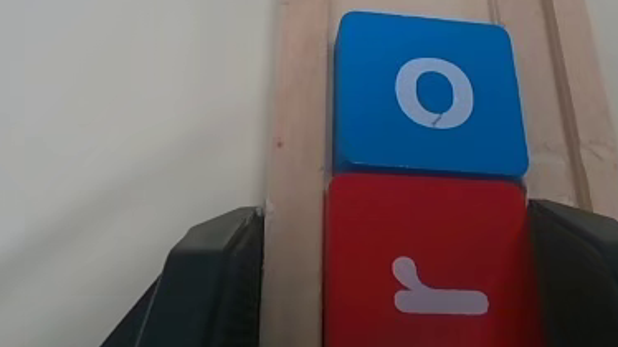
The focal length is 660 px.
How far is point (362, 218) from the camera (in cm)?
10.1
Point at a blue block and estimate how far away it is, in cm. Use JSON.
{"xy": [425, 85], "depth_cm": 11.4}
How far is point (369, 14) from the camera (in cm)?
12.3
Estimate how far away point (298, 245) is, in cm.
10.3
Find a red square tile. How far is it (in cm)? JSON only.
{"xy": [432, 308], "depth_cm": 9.4}
